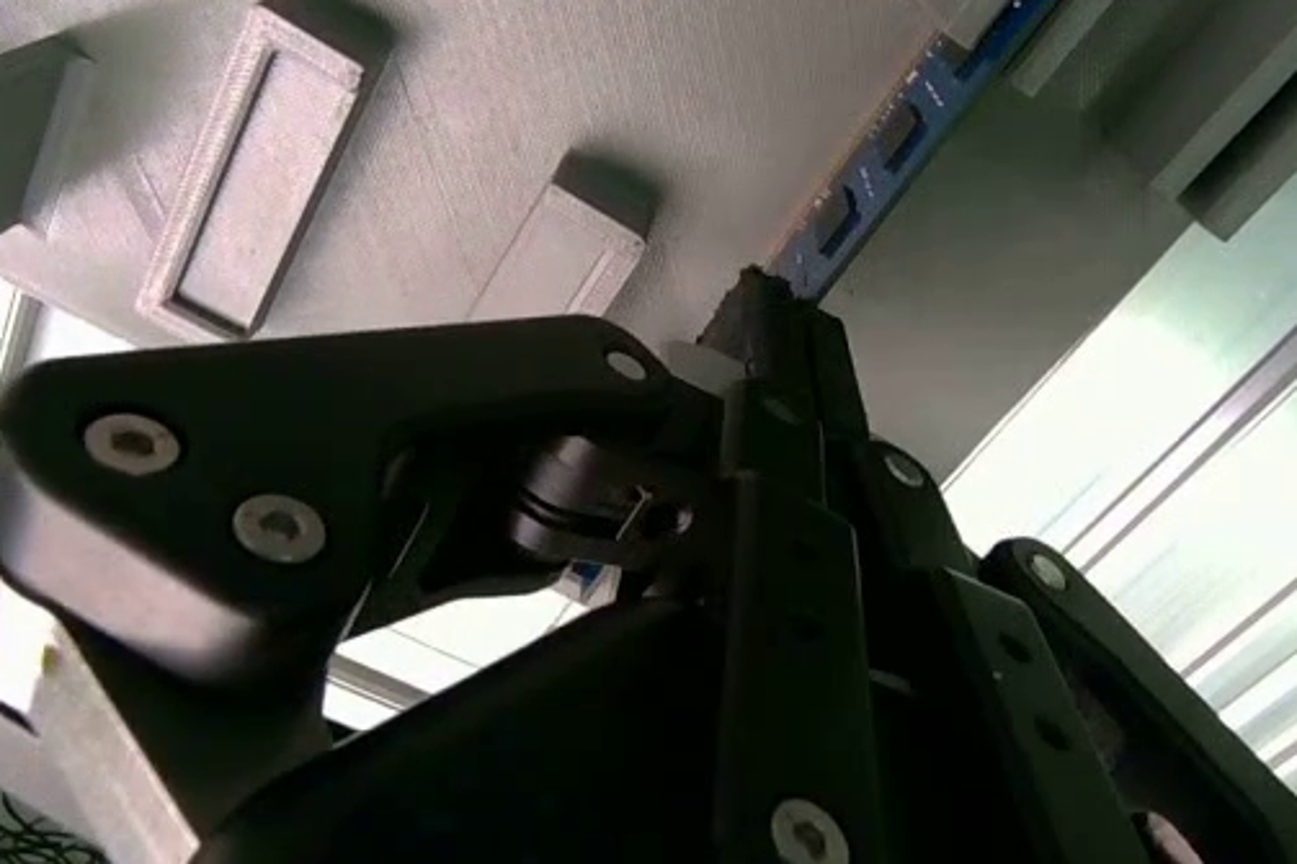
Along its longest axis, how long is the grey fixture block at (x=305, y=65)? A rough figure will do.
Answer: Looks like 2 inches.
Where along the depth axis is the grey fixture block at (x=305, y=65), counting from the camera? A rough figure will do.
Answer: 6 inches, roughly.
